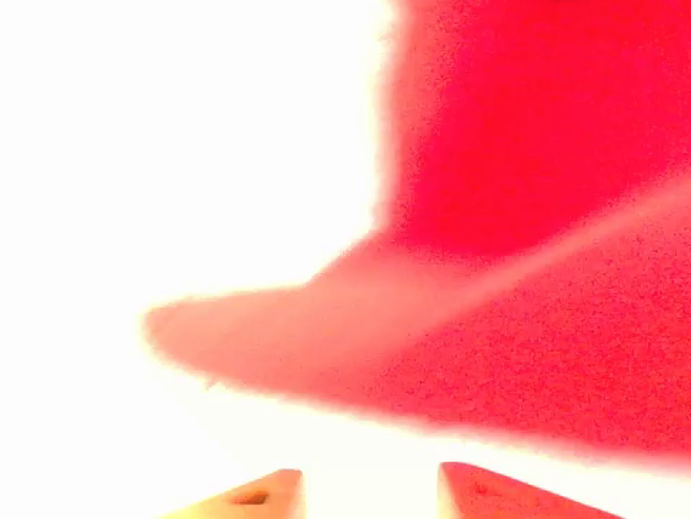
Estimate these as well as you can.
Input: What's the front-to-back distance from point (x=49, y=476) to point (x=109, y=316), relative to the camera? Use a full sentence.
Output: Point (x=109, y=316) is more remote from the camera than point (x=49, y=476) by 3.6 cm.
